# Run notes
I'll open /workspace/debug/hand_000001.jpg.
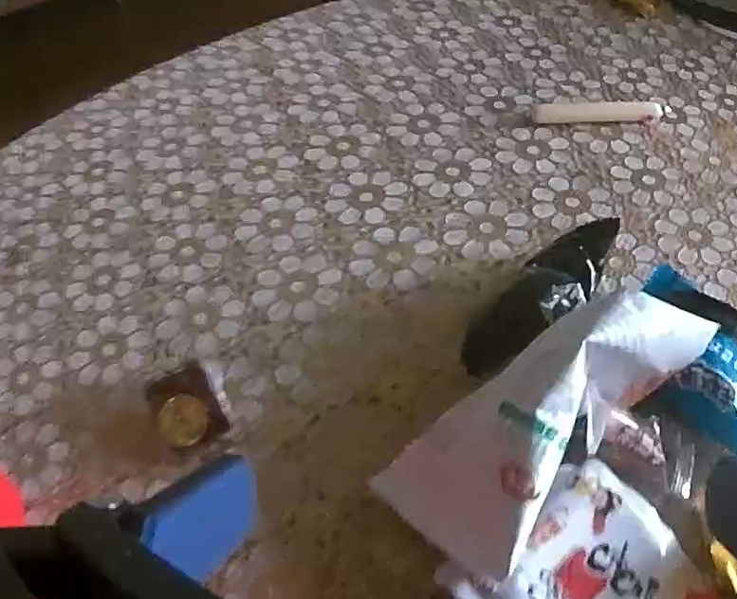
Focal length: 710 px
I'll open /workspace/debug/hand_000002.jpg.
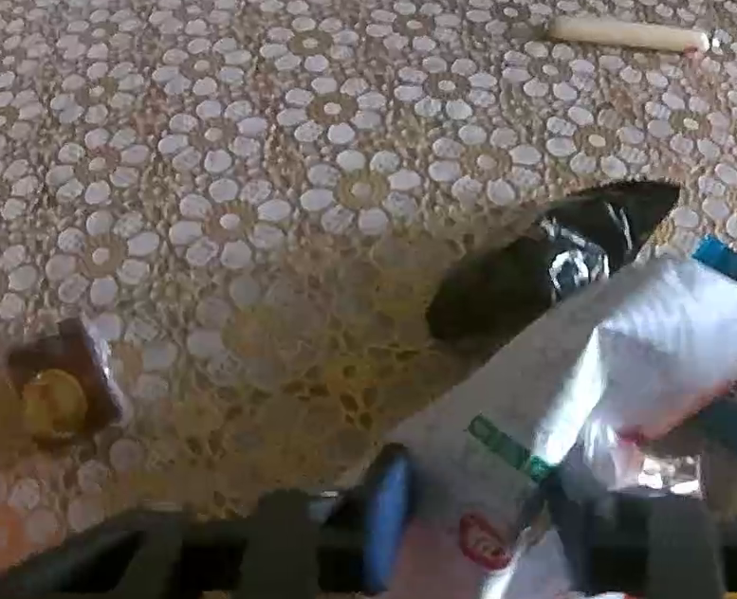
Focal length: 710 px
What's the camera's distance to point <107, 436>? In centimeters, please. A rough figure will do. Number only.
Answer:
21
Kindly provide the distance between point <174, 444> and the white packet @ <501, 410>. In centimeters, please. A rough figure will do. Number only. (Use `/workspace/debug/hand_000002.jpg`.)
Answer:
11
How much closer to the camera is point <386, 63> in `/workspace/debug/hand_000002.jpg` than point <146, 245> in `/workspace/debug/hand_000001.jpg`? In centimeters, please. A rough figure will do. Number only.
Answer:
7
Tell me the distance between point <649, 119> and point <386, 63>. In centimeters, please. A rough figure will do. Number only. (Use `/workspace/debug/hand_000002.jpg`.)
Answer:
12
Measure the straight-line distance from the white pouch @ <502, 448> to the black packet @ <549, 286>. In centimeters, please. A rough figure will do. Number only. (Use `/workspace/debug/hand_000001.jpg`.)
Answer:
8
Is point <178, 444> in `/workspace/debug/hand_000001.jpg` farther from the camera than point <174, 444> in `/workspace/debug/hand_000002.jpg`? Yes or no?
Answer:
yes
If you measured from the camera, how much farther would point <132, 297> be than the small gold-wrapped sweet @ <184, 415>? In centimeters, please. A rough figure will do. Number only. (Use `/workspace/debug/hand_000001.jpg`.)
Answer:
7
